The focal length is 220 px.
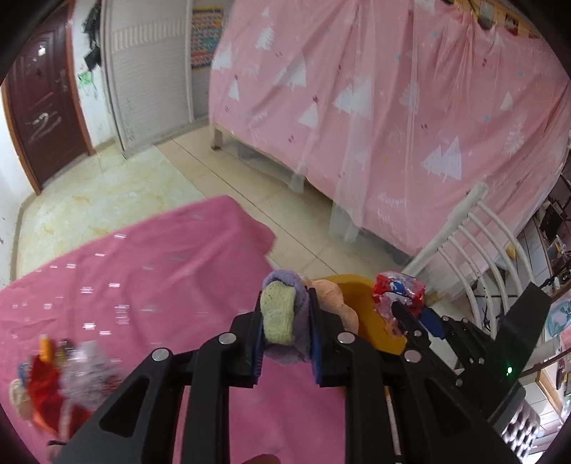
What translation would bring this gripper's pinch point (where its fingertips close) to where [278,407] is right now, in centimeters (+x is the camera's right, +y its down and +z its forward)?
(-0.7, 10.4, 1.7)

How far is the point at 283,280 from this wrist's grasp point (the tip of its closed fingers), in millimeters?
30

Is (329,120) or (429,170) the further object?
(329,120)

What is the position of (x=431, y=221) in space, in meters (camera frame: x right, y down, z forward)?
(0.650, -0.096, 0.833)

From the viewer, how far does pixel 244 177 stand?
1.486m

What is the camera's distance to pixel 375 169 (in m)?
0.905

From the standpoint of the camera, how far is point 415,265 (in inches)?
18.32

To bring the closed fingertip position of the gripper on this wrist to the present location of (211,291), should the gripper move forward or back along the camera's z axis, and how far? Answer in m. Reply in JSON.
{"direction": "forward", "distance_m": 0.073}

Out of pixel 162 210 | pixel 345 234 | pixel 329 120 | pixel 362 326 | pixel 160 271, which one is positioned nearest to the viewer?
pixel 160 271

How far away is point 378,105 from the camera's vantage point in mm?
766

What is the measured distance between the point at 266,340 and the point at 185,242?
18.4 cm

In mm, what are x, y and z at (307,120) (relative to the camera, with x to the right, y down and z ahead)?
(105, -640, 1020)

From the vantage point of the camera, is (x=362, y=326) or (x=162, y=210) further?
(x=162, y=210)

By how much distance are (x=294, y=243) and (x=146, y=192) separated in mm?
1108

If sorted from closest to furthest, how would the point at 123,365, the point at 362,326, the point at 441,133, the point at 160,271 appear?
the point at 123,365, the point at 160,271, the point at 362,326, the point at 441,133

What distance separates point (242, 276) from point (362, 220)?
916 mm

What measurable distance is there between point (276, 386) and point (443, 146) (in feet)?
3.529

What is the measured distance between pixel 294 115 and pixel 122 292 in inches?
45.78

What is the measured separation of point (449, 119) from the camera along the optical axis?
2.112 feet

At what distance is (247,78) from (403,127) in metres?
0.952

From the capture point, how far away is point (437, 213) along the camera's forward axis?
81.2 cm

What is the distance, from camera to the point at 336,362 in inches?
2.68

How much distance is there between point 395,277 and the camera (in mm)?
205

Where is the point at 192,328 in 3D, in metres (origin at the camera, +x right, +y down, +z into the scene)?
(-0.088, 0.079, 0.179)

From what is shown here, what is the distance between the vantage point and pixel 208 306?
195 millimetres

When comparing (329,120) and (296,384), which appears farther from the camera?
(329,120)

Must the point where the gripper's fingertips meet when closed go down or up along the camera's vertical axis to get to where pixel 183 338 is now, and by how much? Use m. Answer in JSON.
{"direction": "down", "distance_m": 0.053}
